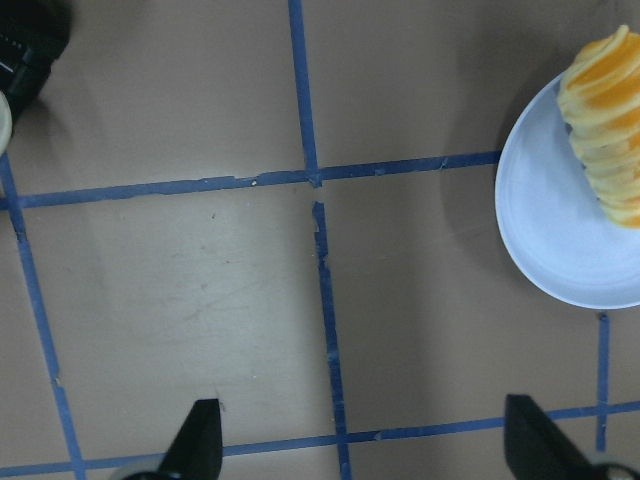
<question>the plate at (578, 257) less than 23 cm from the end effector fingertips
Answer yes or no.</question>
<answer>No.</answer>
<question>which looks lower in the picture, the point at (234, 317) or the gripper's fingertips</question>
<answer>The gripper's fingertips.</answer>
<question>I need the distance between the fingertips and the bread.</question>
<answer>Approximately 27.8 cm.</answer>
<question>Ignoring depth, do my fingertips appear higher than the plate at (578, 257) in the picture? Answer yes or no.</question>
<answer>No.</answer>
